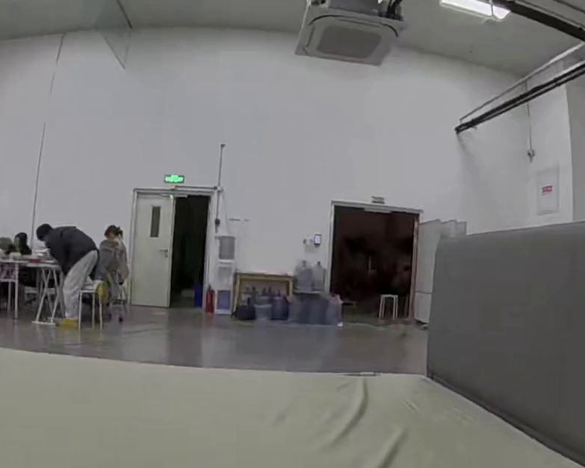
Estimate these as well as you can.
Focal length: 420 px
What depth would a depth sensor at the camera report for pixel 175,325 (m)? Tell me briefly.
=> 5.56m or so.
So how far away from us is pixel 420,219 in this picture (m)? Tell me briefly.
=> Around 7.73m.
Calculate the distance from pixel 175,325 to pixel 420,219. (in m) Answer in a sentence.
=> I'd say 4.82m.
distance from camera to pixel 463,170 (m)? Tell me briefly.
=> 7.89m.
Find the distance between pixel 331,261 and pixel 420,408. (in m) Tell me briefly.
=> approx 6.40m
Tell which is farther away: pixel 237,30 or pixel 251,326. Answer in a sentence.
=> Pixel 237,30 is more distant.
